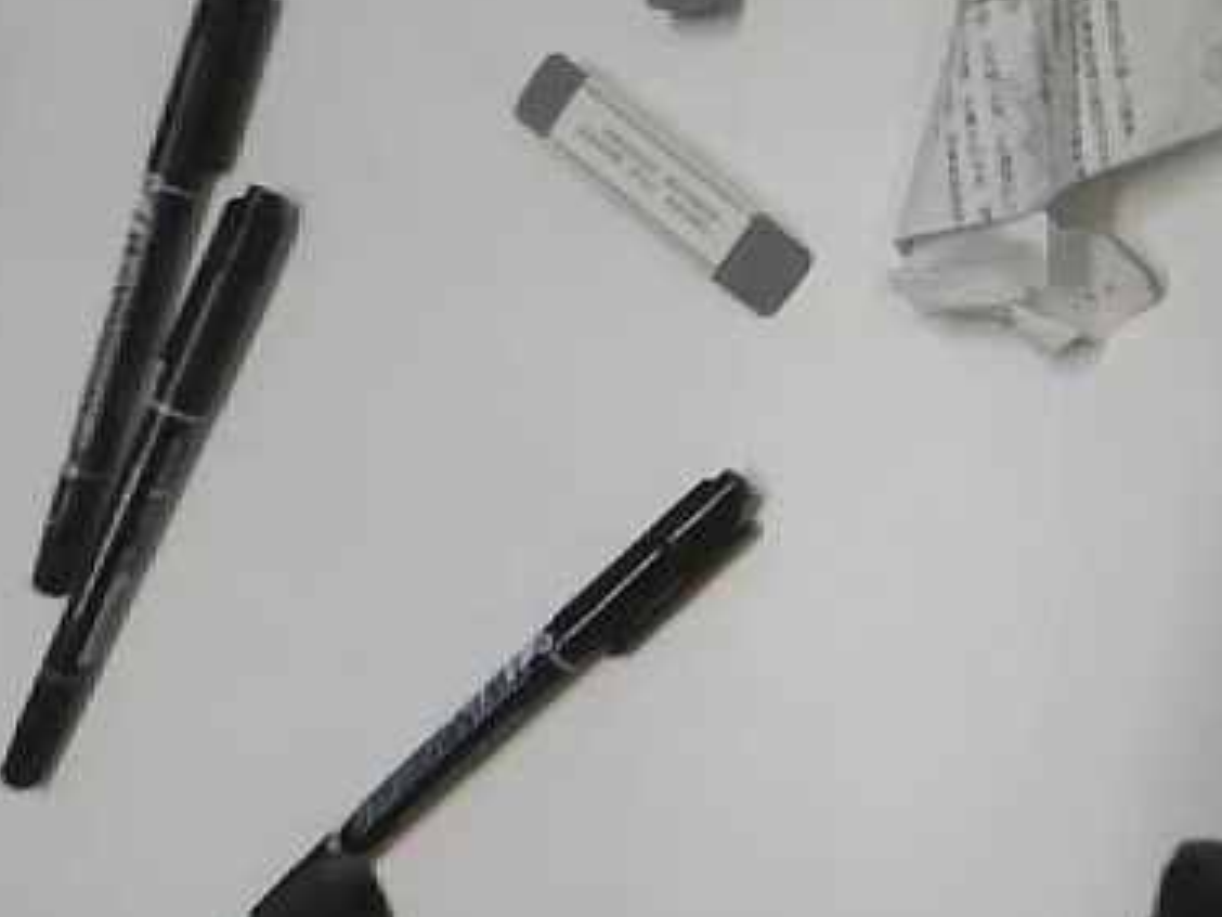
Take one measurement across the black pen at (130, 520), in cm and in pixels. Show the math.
Real size ≈ 13.8 cm
Opposite edges: (18, 784), (271, 192)
Apparent size = sqrt((271 - 18)^2 + (784 - 192)^2) = 644 px
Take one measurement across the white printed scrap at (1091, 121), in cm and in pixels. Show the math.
Real size ≈ 4.2 cm
Opposite edges: (941, 83), (1181, 145)
Apparent size = sqrt((1181 - 941)^2 + (145 - 83)^2) = 248 px
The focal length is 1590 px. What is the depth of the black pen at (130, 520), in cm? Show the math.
Depth = focal length * real size / apparent size = 1590 * 13.8 / 644 = 34.1 cm
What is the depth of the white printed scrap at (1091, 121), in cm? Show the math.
Depth = focal length * real size / apparent size = 1590 * 4.2 / 248 = 26.9 cm
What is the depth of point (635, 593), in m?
0.304
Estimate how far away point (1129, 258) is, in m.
0.279
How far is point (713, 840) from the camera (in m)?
0.310
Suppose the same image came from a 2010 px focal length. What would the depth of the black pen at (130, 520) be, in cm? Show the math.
Depth = focal length * real size / apparent size = 2010 * 13.8 / 644 = 43.1 cm
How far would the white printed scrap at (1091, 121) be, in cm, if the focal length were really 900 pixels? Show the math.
Depth = focal length * real size / apparent size = 900 * 4.2 / 248 = 15.2 cm
